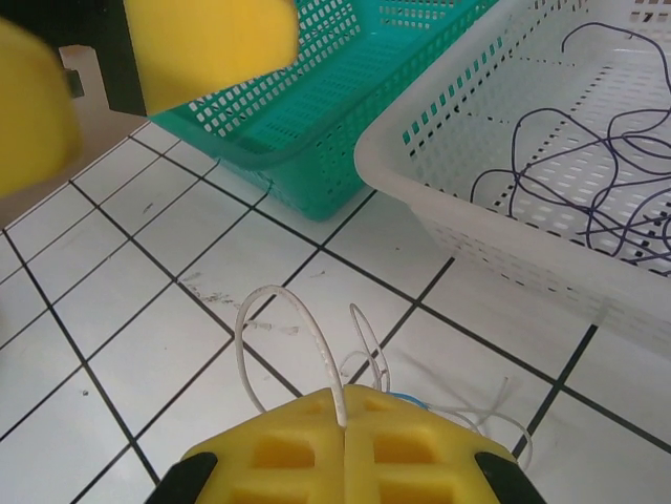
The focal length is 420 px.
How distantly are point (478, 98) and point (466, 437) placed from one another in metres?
0.29

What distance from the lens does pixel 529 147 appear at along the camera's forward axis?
0.34 meters

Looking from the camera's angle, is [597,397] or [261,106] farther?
[261,106]

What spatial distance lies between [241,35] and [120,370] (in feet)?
1.00

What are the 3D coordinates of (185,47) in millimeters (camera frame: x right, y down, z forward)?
(-45, -63, 124)

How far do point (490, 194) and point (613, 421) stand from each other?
0.18 m

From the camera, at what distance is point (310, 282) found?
1.089ft

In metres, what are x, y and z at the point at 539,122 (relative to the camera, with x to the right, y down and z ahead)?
(0.177, -0.116, 0.357)

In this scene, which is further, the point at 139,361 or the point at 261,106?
the point at 261,106

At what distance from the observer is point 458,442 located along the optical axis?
6.6cm

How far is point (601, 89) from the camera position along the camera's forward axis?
363mm

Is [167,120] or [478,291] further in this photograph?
[167,120]

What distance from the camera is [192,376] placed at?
1.016ft

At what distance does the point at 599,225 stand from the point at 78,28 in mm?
308

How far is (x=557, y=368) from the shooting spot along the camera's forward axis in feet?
0.79

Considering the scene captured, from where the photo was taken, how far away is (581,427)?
0.22 meters

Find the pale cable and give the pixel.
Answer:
(275, 289)

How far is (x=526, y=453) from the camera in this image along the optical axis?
0.22m
